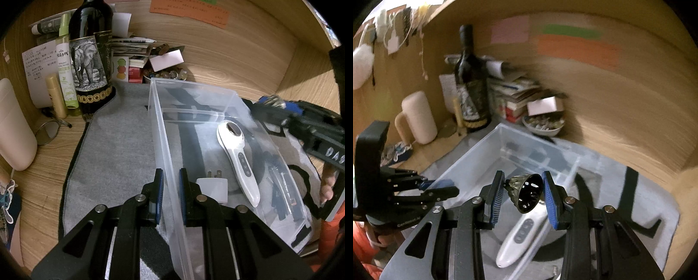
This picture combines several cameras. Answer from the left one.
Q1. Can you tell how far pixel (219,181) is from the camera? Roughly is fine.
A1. 14 centimeters

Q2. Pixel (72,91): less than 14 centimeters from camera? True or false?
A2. false

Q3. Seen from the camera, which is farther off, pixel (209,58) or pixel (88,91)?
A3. pixel (209,58)

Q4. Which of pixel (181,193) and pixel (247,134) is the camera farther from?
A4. pixel (247,134)

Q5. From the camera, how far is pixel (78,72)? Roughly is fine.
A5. 14 centimeters

